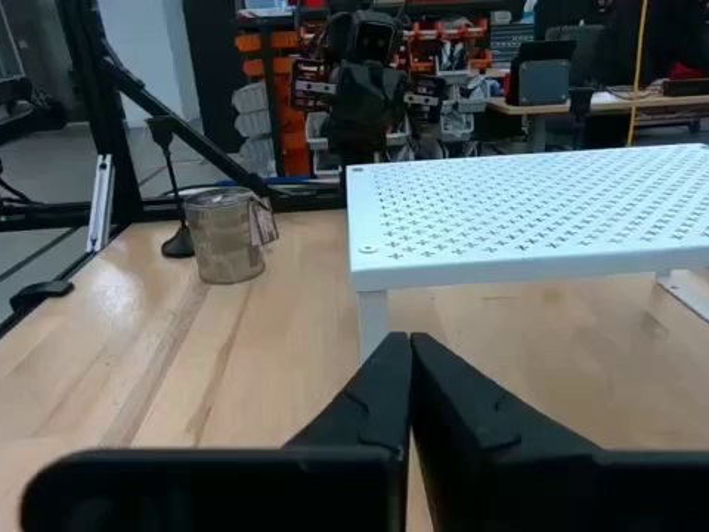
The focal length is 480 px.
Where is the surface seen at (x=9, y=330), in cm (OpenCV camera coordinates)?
(-34.4, 6.4, 47.6)

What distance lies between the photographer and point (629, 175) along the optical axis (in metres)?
0.356

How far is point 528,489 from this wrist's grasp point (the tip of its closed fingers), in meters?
0.063

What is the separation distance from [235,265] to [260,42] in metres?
2.587

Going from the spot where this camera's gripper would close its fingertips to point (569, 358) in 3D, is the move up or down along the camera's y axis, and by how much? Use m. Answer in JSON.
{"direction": "down", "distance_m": 0.055}

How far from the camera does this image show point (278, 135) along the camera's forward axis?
283.4 cm

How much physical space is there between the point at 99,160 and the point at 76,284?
229 millimetres

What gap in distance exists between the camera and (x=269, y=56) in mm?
2737

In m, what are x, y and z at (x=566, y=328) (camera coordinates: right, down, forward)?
(0.187, 0.055, 0.419)

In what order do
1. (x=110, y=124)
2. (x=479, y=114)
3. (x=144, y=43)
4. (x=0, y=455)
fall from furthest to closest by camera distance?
(x=144, y=43) > (x=479, y=114) > (x=110, y=124) > (x=0, y=455)

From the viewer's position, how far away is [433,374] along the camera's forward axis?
0.269ft

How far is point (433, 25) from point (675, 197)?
211.4 centimetres

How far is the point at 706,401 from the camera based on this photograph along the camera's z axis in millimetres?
326

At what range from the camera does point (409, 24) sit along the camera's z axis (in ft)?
6.762

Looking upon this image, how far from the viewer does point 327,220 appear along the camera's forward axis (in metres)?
0.716

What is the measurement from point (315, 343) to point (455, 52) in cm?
207.8

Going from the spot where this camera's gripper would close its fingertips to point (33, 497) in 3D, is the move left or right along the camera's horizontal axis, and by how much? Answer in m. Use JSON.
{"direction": "left", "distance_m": 0.036}

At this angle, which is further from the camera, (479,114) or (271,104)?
(271,104)

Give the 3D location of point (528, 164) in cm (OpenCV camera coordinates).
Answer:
(14.6, -8.5, 40.1)

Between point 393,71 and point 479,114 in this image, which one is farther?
point 479,114

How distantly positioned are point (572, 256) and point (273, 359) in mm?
258

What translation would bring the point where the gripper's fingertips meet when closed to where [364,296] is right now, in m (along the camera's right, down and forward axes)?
(-0.007, -0.004, 0.130)

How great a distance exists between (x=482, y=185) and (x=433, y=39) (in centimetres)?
206.6

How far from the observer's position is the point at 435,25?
7.015 feet

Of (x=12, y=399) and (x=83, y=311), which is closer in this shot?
(x=12, y=399)

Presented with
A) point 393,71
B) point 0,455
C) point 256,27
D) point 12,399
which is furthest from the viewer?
point 256,27

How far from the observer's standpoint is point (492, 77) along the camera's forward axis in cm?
229.0
